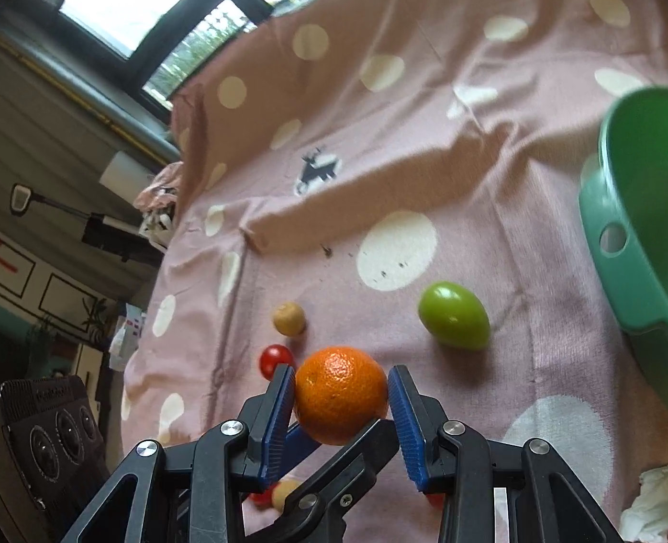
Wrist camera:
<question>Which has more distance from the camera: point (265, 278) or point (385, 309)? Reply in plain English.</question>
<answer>Seen from the camera, of point (385, 309) and point (265, 278) the further one is point (265, 278).</answer>
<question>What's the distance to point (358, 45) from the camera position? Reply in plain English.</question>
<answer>In camera coordinates, point (358, 45) has a depth of 37.4 cm.</answer>
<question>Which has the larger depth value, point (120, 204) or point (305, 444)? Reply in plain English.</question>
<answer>Seen from the camera, of point (120, 204) and point (305, 444) the further one is point (120, 204).</answer>
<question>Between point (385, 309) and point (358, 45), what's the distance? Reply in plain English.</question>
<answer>Measured in 3D, the distance from point (385, 309) to point (358, 45) is 42.8 cm.</answer>
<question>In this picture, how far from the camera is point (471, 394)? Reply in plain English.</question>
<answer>Measured from the camera, point (471, 394) is 14.2 cm away.</answer>
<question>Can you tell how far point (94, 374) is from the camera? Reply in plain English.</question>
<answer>The distance between the camera and point (94, 374) comes out to 143.6 cm.</answer>
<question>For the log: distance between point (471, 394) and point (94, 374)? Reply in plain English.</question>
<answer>The 3D distance between point (471, 394) and point (94, 374) comes to 224.6 cm.</answer>
